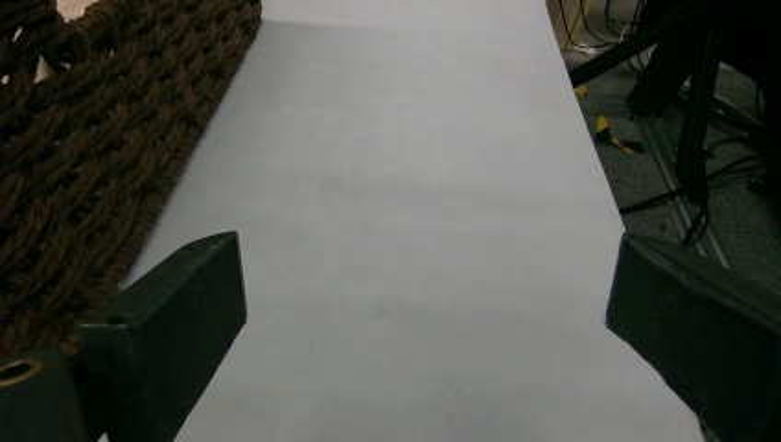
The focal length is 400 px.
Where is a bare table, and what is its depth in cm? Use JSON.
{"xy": [406, 185], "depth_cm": 20.1}
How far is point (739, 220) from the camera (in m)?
0.98
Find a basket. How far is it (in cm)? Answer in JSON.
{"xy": [100, 139], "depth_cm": 14.7}
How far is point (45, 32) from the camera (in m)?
0.12
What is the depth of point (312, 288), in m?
0.16
